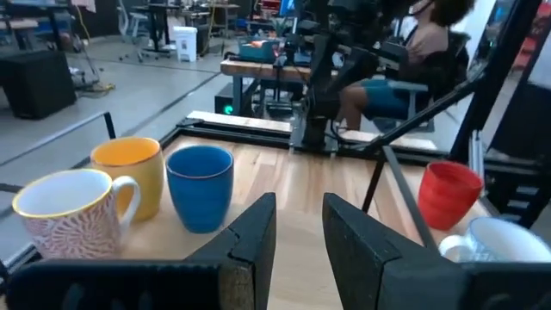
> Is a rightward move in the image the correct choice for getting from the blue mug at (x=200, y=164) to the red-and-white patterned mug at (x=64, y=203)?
no
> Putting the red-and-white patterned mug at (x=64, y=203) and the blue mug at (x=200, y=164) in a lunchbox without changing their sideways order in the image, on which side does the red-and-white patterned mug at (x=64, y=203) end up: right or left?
left
